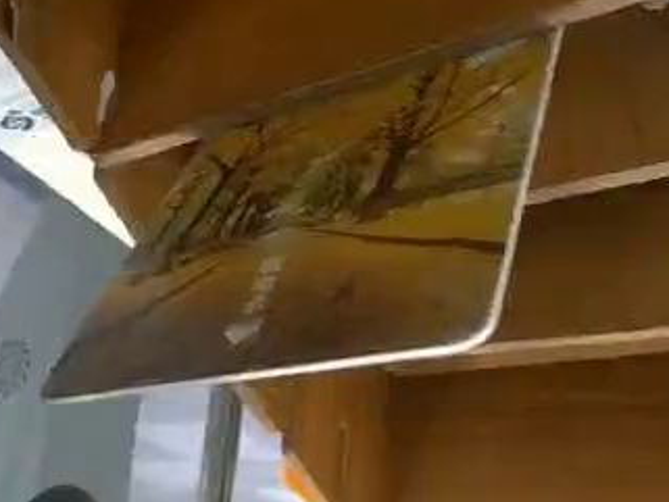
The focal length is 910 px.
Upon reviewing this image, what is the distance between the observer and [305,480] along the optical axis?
0.656ft

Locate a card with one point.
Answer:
(330,221)

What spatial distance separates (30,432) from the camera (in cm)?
118.2

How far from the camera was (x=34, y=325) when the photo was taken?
1.267m

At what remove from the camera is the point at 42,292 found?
4.234 feet

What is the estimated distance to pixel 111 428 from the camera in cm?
129.6
